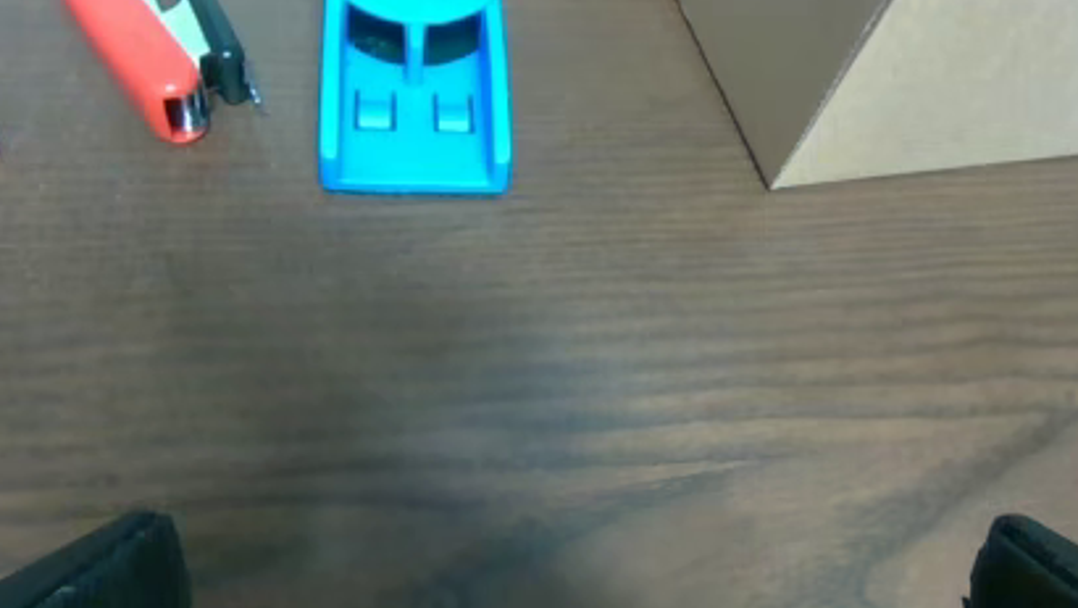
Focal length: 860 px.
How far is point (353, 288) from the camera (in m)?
0.226
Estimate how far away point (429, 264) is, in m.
0.234
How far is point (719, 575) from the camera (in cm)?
20.3
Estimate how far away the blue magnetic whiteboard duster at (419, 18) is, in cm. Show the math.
Real size ≈ 5.1 cm
Opposite edges: (328, 16), (504, 21)
Size in the image = sqrt((504 - 328)^2 + (21 - 16)^2) = 176 px
Distance from the camera = focal length * real size / size in the image = 860 * 5.1 / 176 = 24.9 cm
